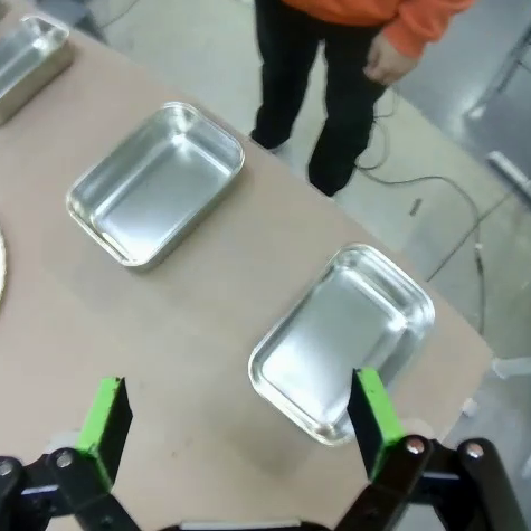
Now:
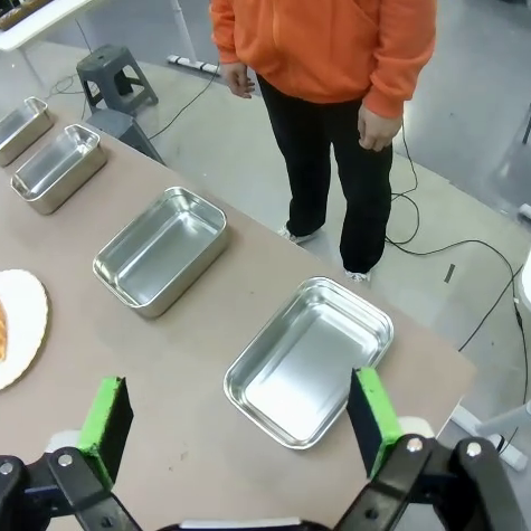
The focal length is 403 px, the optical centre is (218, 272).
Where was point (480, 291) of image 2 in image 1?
[443, 230]
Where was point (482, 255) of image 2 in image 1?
[448, 194]
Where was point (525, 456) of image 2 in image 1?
[475, 402]
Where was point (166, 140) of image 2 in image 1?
[117, 31]
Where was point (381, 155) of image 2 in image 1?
[382, 88]
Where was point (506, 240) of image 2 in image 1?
[474, 184]
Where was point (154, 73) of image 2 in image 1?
out of view
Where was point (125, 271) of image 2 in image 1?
[104, 206]
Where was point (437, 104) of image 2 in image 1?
hidden
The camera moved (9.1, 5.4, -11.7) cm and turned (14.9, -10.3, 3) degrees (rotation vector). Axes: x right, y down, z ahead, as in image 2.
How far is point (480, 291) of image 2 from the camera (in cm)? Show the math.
Same point in image 1: (443, 230)
Lens distortion: too large to triangulate
Depth by eye ≈ 132.2 cm
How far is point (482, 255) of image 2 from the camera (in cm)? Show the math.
Same point in image 1: (448, 194)
Lens distortion: too large to triangulate
Depth by eye ≈ 138.9 cm
